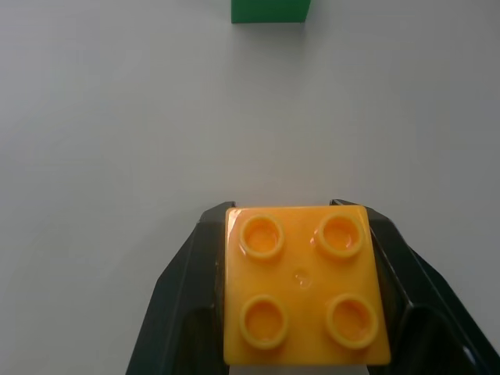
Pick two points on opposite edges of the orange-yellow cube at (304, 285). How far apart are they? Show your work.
True size ≈ 3.3 cm
Opposite edges: (225, 285), (377, 285)
Apparent size = 377 − 225 = 152 px
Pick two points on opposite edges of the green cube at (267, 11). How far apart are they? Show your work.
True size ≈ 3.1 cm
Opposite edges: (231, 11), (307, 11)
Apparent size = 307 − 231 = 76 px
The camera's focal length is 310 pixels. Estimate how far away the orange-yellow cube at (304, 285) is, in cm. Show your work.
Distance = focal length × true size / apparent size = 310 × 3.3 / 152 = 6.7 cm
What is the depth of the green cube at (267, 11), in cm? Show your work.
Distance = focal length × true size / apparent size = 310 × 3.1 / 76 = 12.6 cm
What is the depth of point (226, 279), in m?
0.065
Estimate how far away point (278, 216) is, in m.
0.072
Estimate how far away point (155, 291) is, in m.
0.062
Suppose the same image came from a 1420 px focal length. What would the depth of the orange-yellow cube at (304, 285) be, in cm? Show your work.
Distance = focal length × true size / apparent size = 1420 × 3.3 / 152 = 30.8 cm
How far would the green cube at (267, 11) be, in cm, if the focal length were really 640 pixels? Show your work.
Distance = focal length × true size / apparent size = 640 × 3.1 / 76 = 26.1 cm
